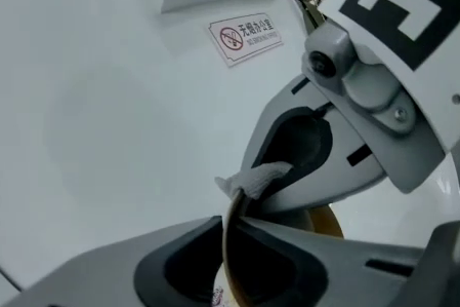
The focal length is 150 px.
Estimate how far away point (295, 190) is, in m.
0.088
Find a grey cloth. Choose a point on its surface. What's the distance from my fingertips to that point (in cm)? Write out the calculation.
Where the fingertips would meet: pixel (235, 214), depth ≈ 11.0 cm
Grey cloth: pixel (252, 181), depth ≈ 10.1 cm
Ahead = object depth − fingertip depth = 10.1 − 11.0 = -0.9 cm
Right of the fingertips ≈ 1.0 cm
Down from the fingertips ≈ -2.8 cm
Distance = √(ahead² + right² + down²) = √((-0.9)² + 1.0² + (-2.8)²) = 3.1 cm
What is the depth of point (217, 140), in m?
0.315
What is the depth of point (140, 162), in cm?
24.3
